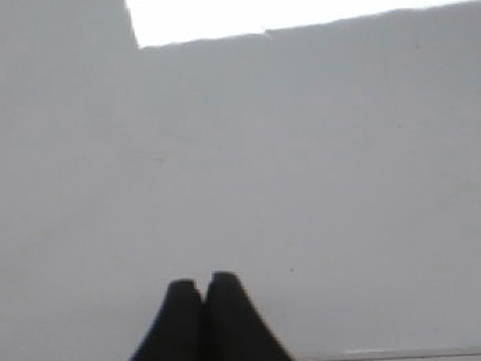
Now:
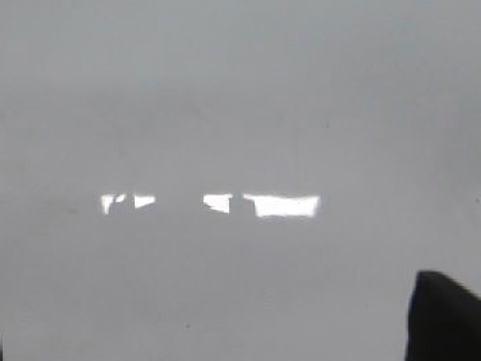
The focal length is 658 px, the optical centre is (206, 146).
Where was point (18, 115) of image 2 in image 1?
[106, 73]
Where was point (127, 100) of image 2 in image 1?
[209, 46]
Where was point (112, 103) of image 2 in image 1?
[195, 51]
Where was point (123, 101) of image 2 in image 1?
[205, 48]
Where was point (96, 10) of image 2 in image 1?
out of view
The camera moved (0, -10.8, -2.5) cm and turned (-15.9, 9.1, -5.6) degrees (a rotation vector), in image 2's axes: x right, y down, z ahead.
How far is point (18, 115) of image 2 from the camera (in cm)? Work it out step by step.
Match in image 1: (106, 73)
Lens distortion: small
Corrected for the turn = (106, 73) rotated by (15.9, -9.1, 5.6) degrees = (1, -146)
Parallax in y = -146 - 115 = -261 px
Pixels from centre = -146 - 146 = -292 px
Depth = (focal length × move down - pixels from centre × move ahead) / parallax = (658 × (-10.8) - (-292) × (-2.5)) / (-261) = (-7106.4 - 730) / (-261) = -7836.4 / (-261) = 30.0 cm
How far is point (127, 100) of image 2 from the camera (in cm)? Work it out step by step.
Match in image 1: (209, 46)
Lens distortion: small
Corrected for the turn = (209, 46) rotated by (15.9, -9.1, 5.6) degrees = (119, -161)
Parallax in y = -161 - 100 = -261 px
Pixels from centre = -161 - 146 = -307 px
Depth = (focal length × move down - pixels from centre × move ahead) / parallax = (658 × (-10.8) - (-307) × (-2.5)) / (-261) = (-7106.4 - 767.5) / (-261) = -7873.9 / (-261) = 30.2 cm
